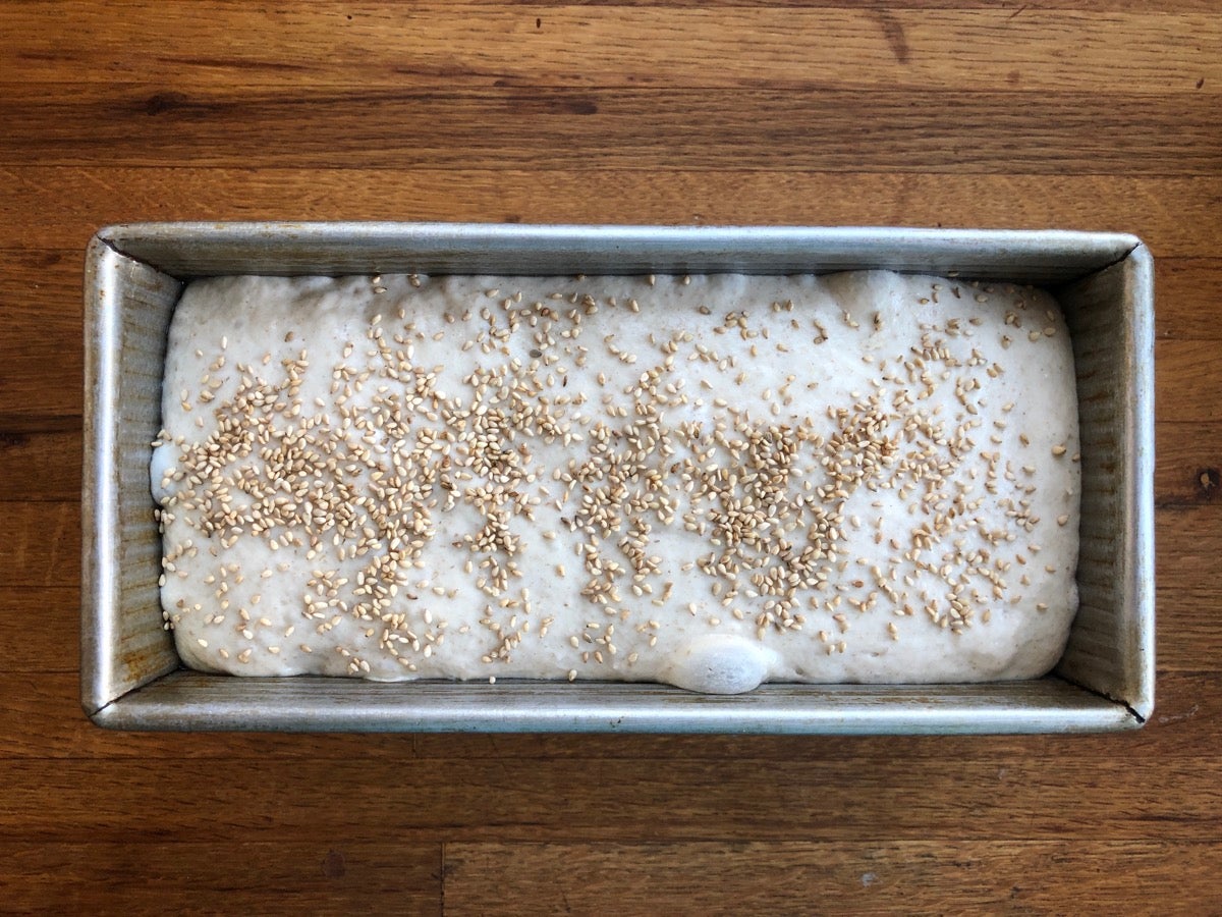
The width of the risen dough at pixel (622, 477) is 10 centimetres.
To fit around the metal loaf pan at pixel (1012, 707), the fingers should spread 11 centimetres.
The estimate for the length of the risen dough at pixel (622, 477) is 22 centimetres.
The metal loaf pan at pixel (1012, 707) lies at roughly 26 centimetres from the camera.
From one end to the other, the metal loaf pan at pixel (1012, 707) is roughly 24 centimetres.
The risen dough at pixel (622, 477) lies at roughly 28 centimetres from the camera.
